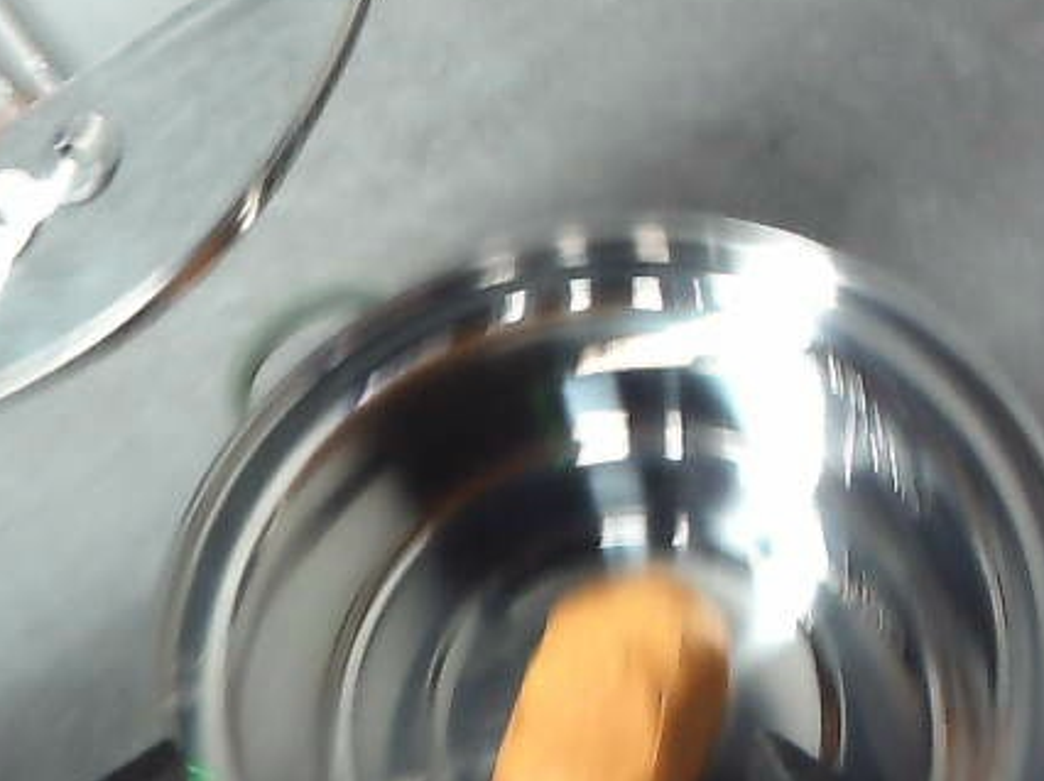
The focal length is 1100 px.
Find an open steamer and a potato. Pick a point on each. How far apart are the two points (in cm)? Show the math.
Open steamer: at (373, 635), depth ≈ 38.5 cm
Potato: at (616, 718), depth ≈ 29.6 cm
Difference across the image ≈ 7.3 cm
Depth difference = 38.5 - 29.6 = 8.9 cm
Straight-line distance = sqrt(difference across the image^2 + depth difference^2) = sqrt(7.3^2 + 8.9^2) = 11.5 cm
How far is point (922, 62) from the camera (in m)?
0.50
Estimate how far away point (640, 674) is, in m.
0.30
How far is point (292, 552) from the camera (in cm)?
34.0
